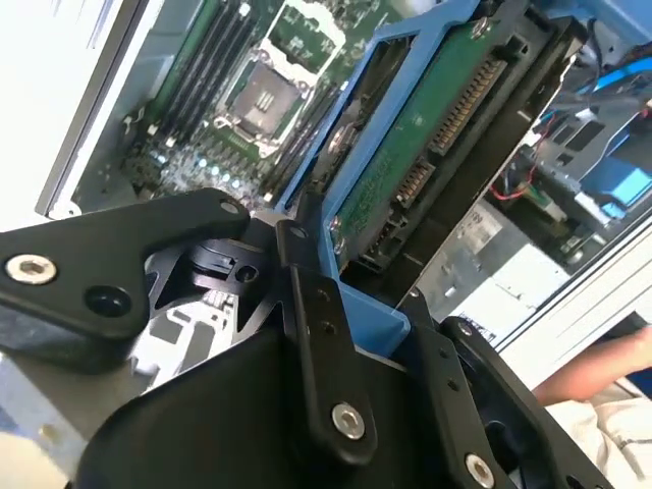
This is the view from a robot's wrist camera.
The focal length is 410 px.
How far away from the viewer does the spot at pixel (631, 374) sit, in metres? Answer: 0.860 m
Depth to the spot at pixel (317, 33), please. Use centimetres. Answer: 39.8 cm
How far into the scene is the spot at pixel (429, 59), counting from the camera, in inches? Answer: 5.0 in
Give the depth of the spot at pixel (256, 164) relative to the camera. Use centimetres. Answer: 45.6 cm
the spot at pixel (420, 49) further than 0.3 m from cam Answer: no
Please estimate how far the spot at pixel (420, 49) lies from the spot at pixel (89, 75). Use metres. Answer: 0.254 m
